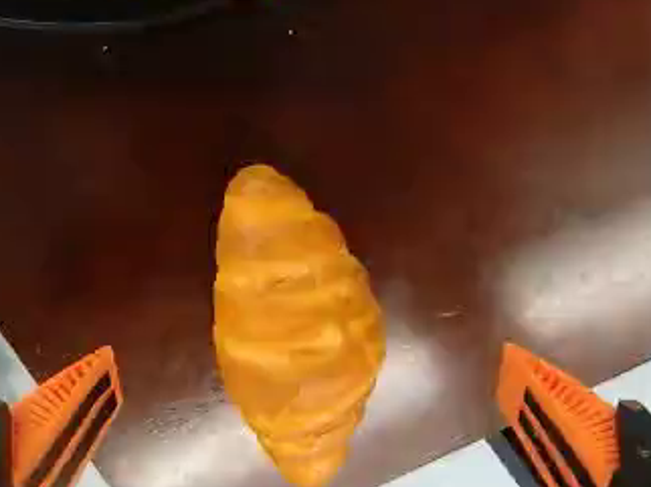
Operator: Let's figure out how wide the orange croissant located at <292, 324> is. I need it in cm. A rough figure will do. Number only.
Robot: 7
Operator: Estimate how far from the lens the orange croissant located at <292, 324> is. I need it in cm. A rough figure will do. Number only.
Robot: 17
